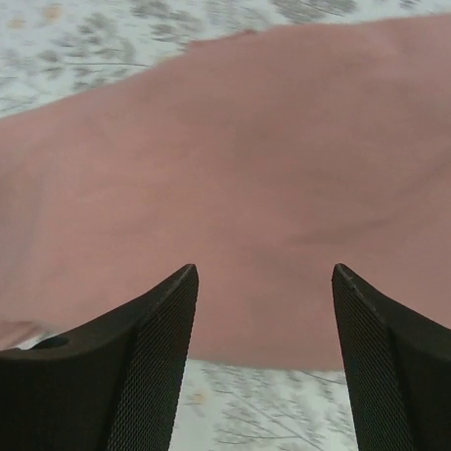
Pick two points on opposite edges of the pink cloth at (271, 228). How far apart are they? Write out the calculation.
True size ≈ 28.1 cm
Edges: (256, 36), (283, 368)
Size in the image = sqrt((283 - 256)^2 + (368 - 36)^2) = 333 px
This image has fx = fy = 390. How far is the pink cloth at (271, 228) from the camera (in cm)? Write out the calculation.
Depth = focal length * true size / size in the image = 390 * 28.1 / 333 = 32.9 cm
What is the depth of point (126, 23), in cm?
35.9
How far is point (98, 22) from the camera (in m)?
0.365
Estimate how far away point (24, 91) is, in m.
0.369
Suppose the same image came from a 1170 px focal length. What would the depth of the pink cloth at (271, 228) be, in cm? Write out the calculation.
Depth = focal length * true size / size in the image = 1170 * 28.1 / 333 = 98.7 cm
